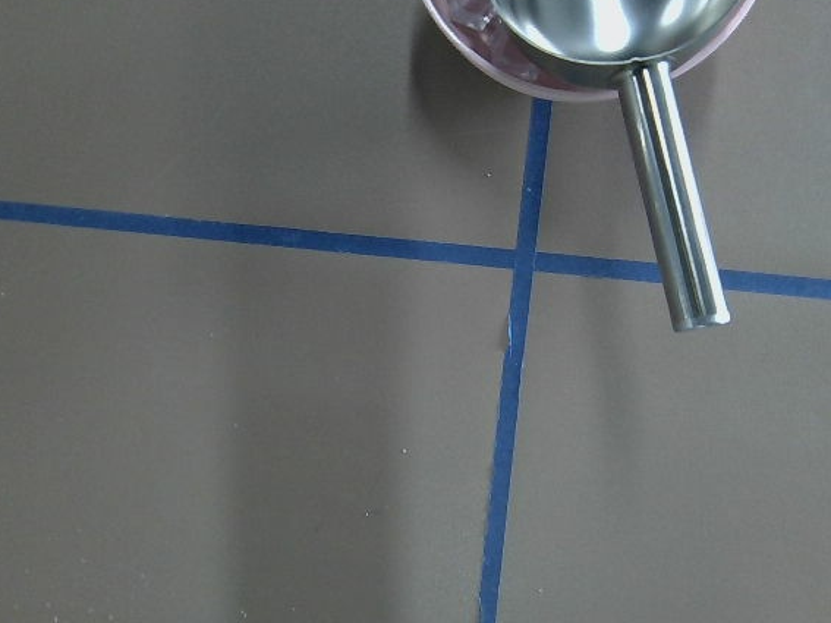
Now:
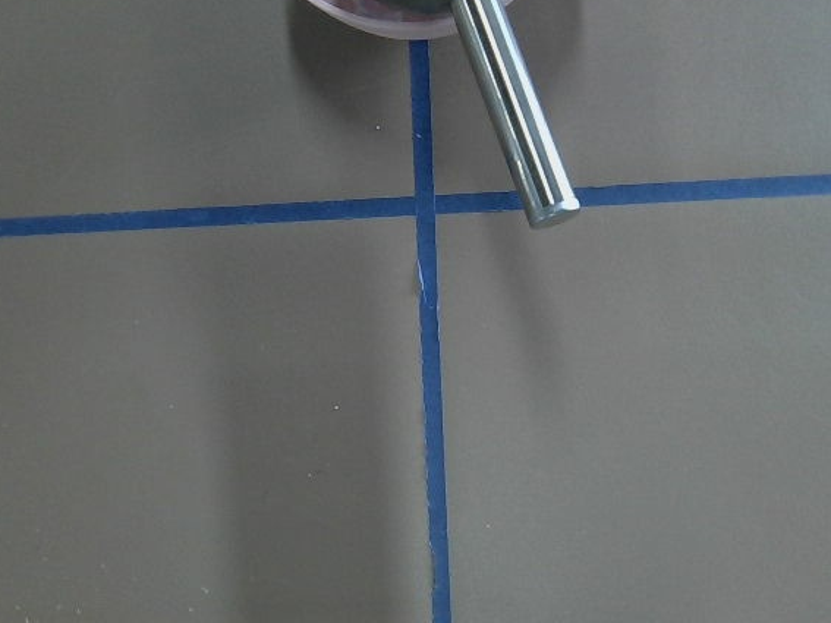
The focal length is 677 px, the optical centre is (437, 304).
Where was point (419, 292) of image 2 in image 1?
[506, 347]
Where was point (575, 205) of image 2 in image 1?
[726, 318]
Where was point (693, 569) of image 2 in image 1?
out of view
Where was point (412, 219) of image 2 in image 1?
[509, 272]
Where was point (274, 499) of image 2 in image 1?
[327, 533]
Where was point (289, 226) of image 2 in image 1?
[382, 261]
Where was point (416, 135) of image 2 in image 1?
[526, 188]
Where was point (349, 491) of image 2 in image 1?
[405, 536]
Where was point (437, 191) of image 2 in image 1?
[539, 248]
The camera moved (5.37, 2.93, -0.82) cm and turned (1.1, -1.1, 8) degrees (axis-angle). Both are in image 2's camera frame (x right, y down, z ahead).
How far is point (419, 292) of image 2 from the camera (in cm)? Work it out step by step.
Same point in image 1: (506, 347)
Lens distortion: small
Without the rotation = (506, 347) rotated by (-1.1, 1.1, -8) degrees = (525, 349)
Disparity in x = 525 − 419 = 106 px
Pixels from centre = 525 − 437 = 88 px
Depth = (focal length × move right − pixels from centre × move ahead) / disparity = (677 × 5.37 − 88 × (-0.82)) / 106 = (3635.49 − (-72.16)) / 106 = 3707.65 / 106 = 35.0 cm
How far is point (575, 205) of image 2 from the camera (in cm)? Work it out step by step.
Same point in image 1: (726, 318)
Lens distortion: small
Without the rotation = (726, 318) rotated by (-1.1, 1.1, -8) degrees = (741, 290)
Disparity in x = 741 − 575 = 166 px
Pixels from centre = 741 − 437 = 304 px
Depth = (focal length × move right − pixels from centre × move ahead) / disparity = (677 × 5.37 − 304 × (-0.82)) / 166 = (3635.49 − (-249.28)) / 166 = 3884.77 / 166 = 23.4 cm
